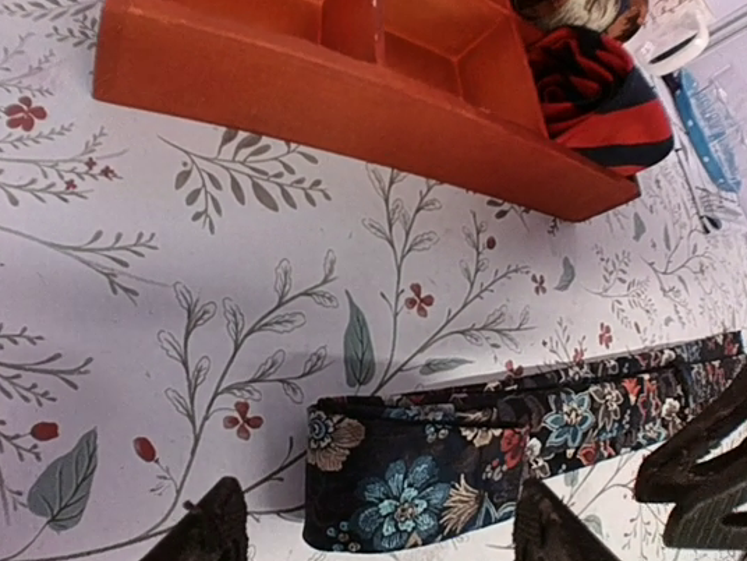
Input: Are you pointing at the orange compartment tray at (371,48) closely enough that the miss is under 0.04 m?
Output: no
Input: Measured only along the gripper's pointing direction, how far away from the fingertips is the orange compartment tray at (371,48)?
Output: about 11.0 cm
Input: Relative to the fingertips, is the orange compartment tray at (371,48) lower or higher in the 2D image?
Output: higher
